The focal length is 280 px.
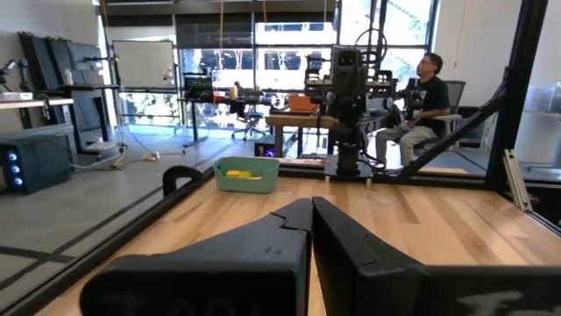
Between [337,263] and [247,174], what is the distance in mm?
643

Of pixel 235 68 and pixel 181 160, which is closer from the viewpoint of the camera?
pixel 181 160

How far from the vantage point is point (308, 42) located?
4434 mm

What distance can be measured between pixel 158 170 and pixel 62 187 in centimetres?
98.9

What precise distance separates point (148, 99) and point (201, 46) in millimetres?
1254

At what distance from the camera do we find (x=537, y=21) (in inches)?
23.19

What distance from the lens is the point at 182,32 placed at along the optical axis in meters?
4.773

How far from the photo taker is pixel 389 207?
0.605 metres

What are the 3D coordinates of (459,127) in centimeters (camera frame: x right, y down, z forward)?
(43.1, -8.1, 68.8)

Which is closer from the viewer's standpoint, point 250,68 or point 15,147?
point 15,147

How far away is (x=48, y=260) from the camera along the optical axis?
5.930 feet

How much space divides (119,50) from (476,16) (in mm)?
5111

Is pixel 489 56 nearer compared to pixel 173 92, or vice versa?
pixel 489 56

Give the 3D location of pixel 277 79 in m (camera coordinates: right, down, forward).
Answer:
(-0.096, -1.318, 4.590)

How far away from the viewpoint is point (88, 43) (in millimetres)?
4457

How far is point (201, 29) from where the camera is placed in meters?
4.709

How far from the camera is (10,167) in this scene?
9.103ft

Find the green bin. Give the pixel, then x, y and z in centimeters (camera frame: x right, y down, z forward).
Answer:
(247, 175), at (-8.8, 3.7, 70.3)
